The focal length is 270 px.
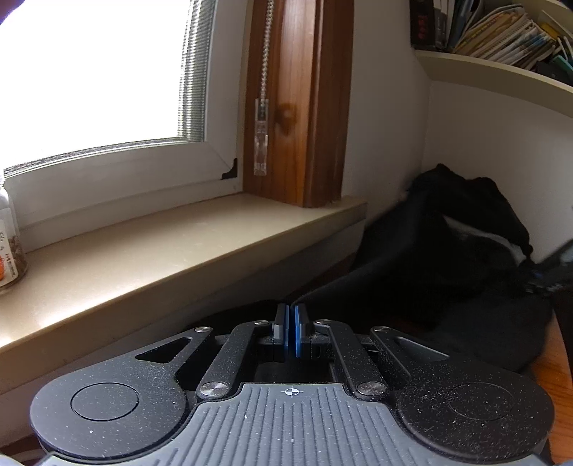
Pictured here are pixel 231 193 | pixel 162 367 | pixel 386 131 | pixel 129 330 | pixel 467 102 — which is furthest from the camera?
pixel 467 102

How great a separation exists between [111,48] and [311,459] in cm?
34.8

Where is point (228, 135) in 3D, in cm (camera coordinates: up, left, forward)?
(13.4, 8.0, 31.3)

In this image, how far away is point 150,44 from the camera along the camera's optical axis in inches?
8.47

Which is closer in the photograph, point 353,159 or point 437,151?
point 353,159

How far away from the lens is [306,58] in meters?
0.250

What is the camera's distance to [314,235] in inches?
11.03

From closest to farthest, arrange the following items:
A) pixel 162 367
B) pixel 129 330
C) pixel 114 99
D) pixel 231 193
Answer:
1. pixel 162 367
2. pixel 129 330
3. pixel 114 99
4. pixel 231 193

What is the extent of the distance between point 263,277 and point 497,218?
55.5 centimetres

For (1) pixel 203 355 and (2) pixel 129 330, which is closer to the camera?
(1) pixel 203 355

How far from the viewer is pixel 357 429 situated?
46mm

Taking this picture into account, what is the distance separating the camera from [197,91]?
0.882 ft

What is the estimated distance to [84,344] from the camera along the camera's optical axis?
113mm

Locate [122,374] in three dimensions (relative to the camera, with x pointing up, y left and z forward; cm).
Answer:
(-3.7, 4.8, 5.9)

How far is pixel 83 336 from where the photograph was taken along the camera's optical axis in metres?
0.112

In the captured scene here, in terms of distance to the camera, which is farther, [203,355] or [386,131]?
[386,131]

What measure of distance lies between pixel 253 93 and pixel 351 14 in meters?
0.176

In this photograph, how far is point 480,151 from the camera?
0.650 meters

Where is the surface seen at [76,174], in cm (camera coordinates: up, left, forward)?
(6.2, 19.8, 18.2)

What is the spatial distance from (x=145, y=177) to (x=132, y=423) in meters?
0.258

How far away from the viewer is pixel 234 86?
0.292 meters

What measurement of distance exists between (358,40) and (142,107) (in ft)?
1.031

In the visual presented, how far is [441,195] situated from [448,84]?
1.340 ft
